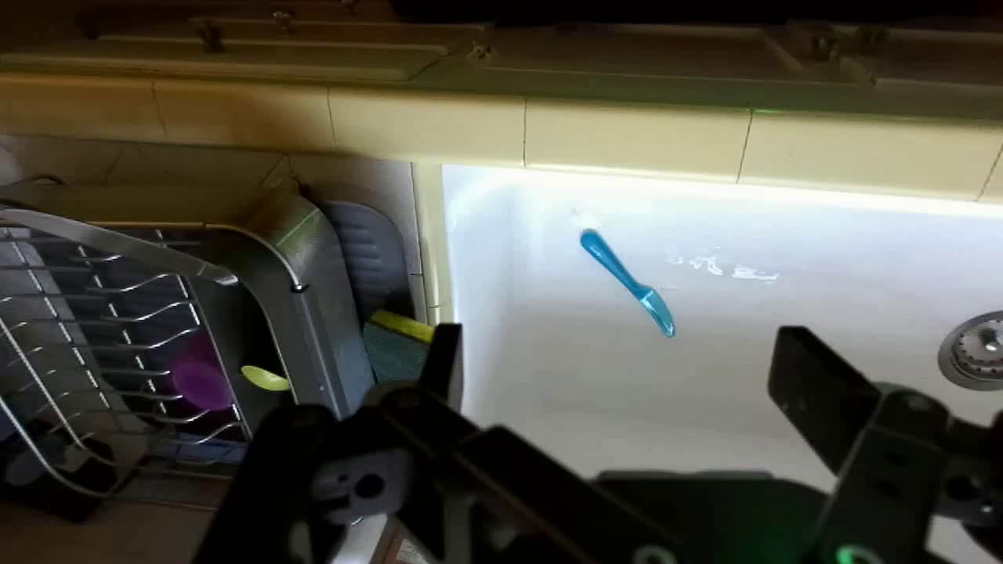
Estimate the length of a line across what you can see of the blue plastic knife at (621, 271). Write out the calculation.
Actual size ~ 17.1 cm
Endpoints: (582, 229), (676, 330)
Apparent size = sqrt((676 - 582)**2 + (330 - 229)**2) = 138 px
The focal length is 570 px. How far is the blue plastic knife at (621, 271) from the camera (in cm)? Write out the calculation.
Distance from the camera = focal length * actual size / apparent size = 570 * 17.1 / 138 = 70.6 cm
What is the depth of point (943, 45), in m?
0.456
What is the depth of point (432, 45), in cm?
50.1
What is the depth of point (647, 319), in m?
0.698
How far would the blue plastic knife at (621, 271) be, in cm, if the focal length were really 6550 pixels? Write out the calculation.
Distance from the camera = focal length * actual size / apparent size = 6550 * 17.1 / 138 = 811.6 cm
